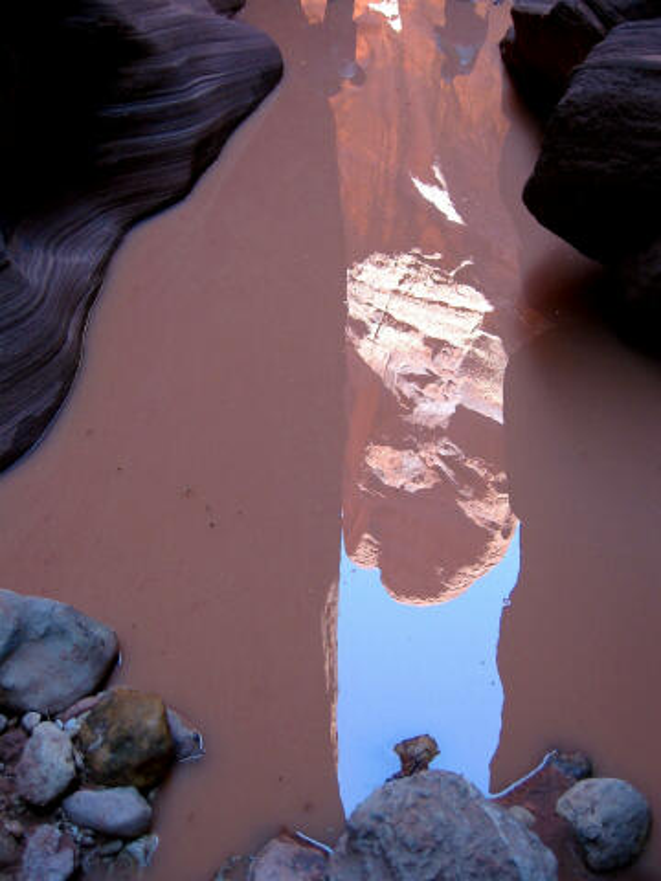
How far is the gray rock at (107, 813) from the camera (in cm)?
168.8
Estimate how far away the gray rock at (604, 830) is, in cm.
172.3
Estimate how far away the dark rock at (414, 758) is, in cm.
185.8
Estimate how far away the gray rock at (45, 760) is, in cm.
171.5
